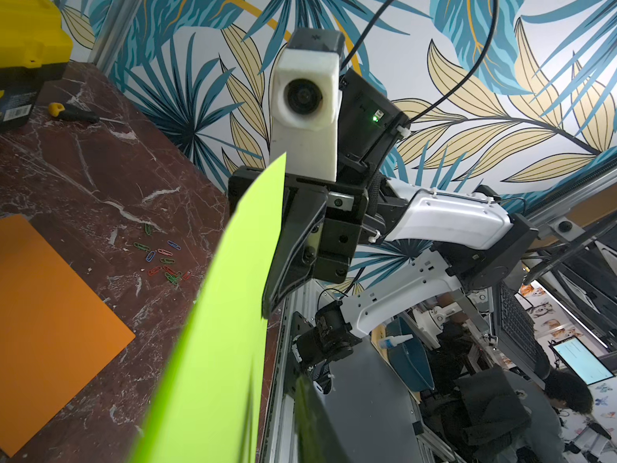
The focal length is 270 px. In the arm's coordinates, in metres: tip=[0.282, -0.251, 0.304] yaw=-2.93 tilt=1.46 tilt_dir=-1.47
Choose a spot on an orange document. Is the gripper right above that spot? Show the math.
Orange document: at (3, 327)
Going straight down, the gripper lands: below the picture
Gap right in the picture ≈ -0.111 m
Gap up in the picture ≈ 0.124 m
Picture right, in the arm's axes = (cos(yaw), sin(yaw)) = (cos(-2.93), sin(-2.93)) = (-0.978, -0.210)
Picture up, in the arm's axes = (-sin(yaw), cos(yaw)) = (0.210, -0.978)
Move = gap right × picture right + gap up × picture up = -0.111 × (-0.978, -0.210) + 0.124 × (0.210, -0.978) = (0.135, -0.098) m
Target = tip + move = (0.282, -0.251) + (0.135, -0.098) = (0.417, -0.349) m
Length of the move = √(0.135² + (-0.098)²) = 0.167 m
Lined up (within 0.02 m)? 0.167 ≥ 0.02, so no
